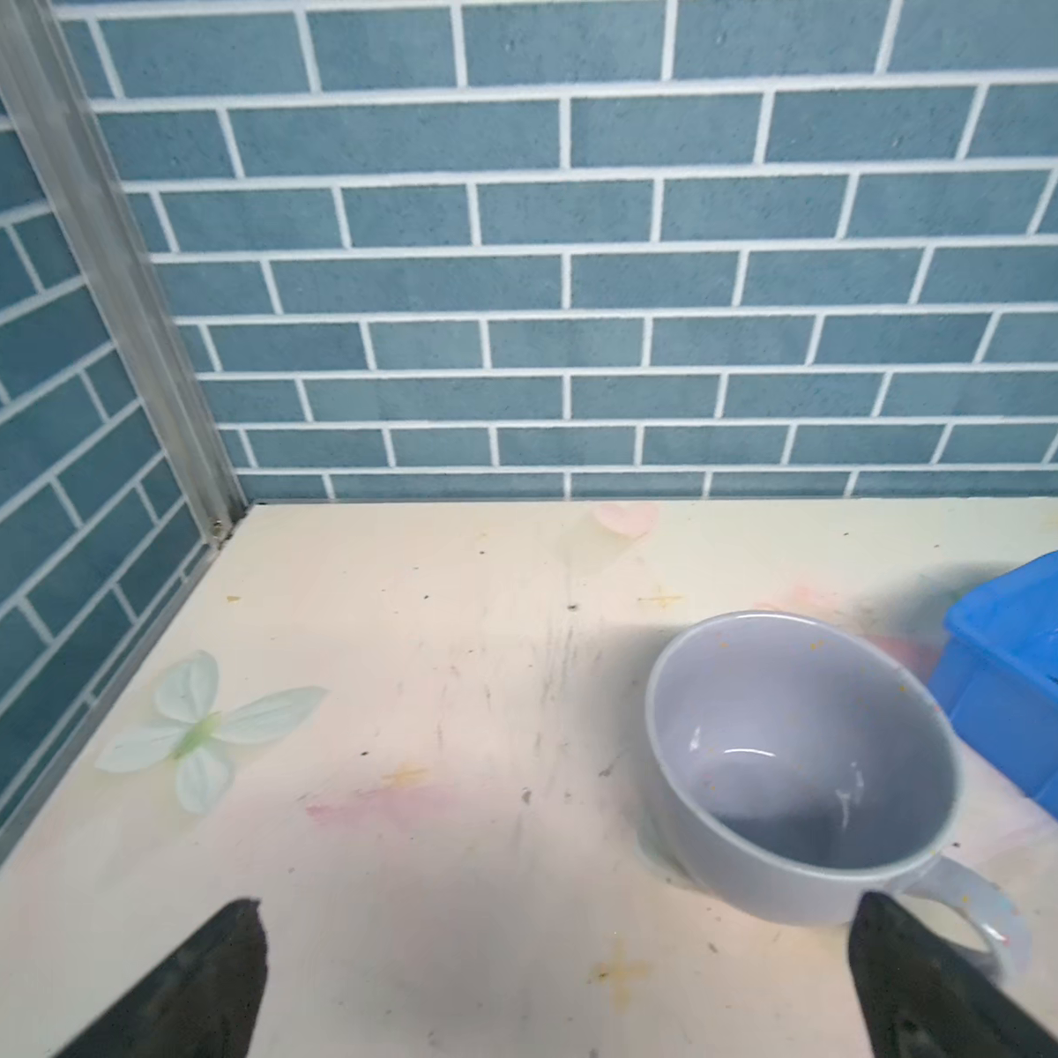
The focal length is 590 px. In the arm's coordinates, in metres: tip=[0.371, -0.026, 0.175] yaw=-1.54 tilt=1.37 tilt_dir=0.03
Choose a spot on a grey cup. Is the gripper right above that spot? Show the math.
Grey cup: pixel (735, 856)
Where the gripper would land: below the picture
Gap right in the picture ≈ 0.062 m
Gap up in the picture ≈ 0.055 m
Picture right, in the arm's axes = (cos(yaw), sin(yaw)) = (cos(-1.54), sin(-1.54)) = (0.031, -1.000)
Picture up, in the arm's axes = (-sin(yaw), cos(yaw)) = (1.000, 0.031)
Move = gap right · picture right + gap up · picture up = 0.062 · (0.031, -1.000) + 0.055 · (1.000, 0.031) = (0.057, -0.060) m
New position = tip + move = (0.371, -0.026) + (0.057, -0.060) = (0.428, -0.086) m
Length of the move = √(0.057² + (-0.060)²) = 0.083 m
Lined up (within 0.02 m)? 0.083 ≥ 0.02, so no
